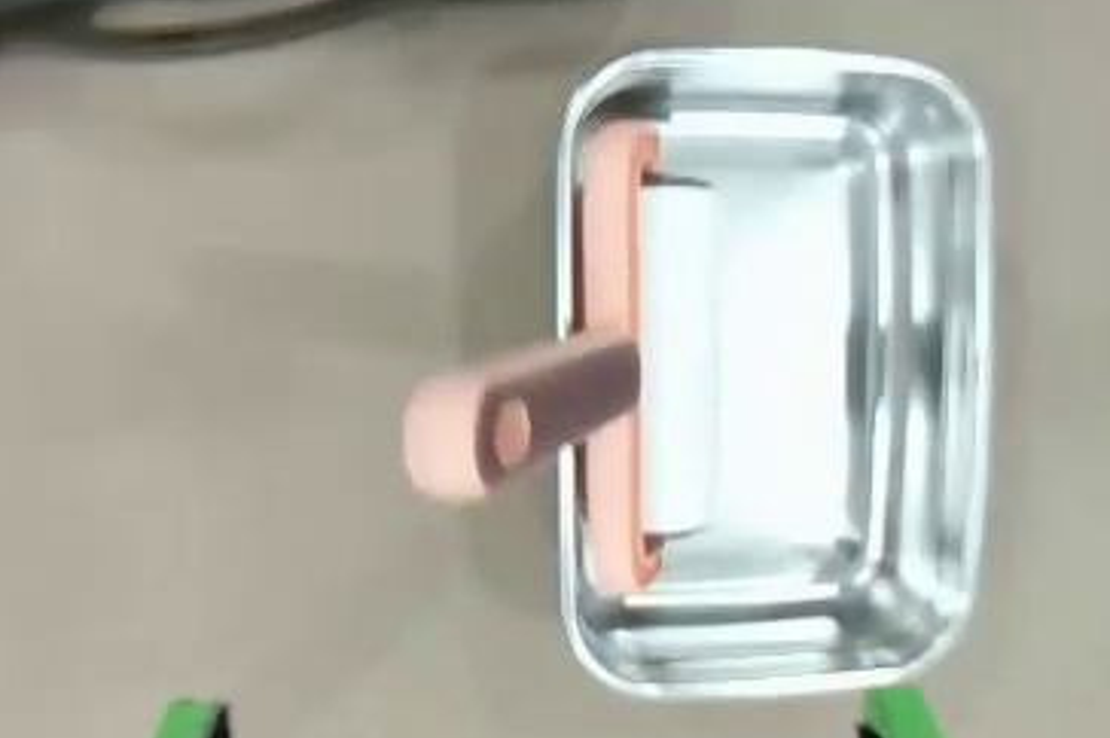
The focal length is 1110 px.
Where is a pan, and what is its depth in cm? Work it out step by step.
Position in the image: (916, 367)
Endpoints: (773, 50), (773, 696)
Apparent size = 696 - 50 = 646 px
True size: about 18.7 cm
Depth = focal length * true size / apparent size = 1110 * 18.7 / 646 = 32.1 cm
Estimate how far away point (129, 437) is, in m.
0.35
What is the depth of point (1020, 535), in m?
0.38
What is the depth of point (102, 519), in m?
0.35
